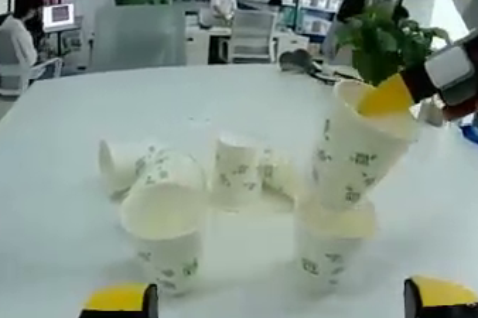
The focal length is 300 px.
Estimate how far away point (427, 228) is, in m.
0.364
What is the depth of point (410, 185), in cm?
46.6
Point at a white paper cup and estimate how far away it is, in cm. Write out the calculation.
Pixel: (236, 168)
Edges: (215, 171), (259, 171)
Size in the image = 259 - 215 = 44 px
True size ~ 5.4 cm
Depth = focal length * true size / size in the image = 300 * 5.4 / 44 = 36.8 cm
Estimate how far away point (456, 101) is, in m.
0.200
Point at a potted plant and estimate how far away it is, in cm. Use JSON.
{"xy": [388, 47], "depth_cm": 75.5}
